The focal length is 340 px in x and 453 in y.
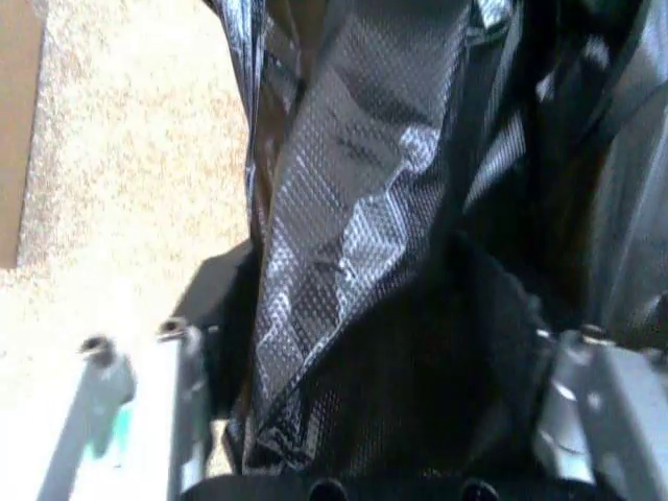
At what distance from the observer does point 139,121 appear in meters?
0.321

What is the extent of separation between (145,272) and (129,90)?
0.134 meters

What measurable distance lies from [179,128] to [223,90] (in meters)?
0.053

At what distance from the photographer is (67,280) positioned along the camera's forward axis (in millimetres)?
295

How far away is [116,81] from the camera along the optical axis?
0.320 meters

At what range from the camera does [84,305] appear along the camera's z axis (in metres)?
0.296

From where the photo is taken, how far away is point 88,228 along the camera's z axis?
0.996ft

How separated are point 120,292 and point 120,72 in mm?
159

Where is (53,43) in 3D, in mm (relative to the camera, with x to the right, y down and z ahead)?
(-260, -148, 313)

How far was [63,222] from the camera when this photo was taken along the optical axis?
11.81 inches

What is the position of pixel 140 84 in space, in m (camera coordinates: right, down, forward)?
(-0.185, -0.123, 0.324)

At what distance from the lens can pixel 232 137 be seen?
33.5cm

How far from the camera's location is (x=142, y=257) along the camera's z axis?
12.16 inches

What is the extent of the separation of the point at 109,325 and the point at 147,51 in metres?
0.199

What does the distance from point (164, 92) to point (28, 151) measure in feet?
0.402

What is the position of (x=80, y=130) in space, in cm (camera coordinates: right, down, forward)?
(-23.3, -8.6, 31.1)

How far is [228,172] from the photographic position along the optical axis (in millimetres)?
331

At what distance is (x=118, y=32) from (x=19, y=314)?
0.695ft
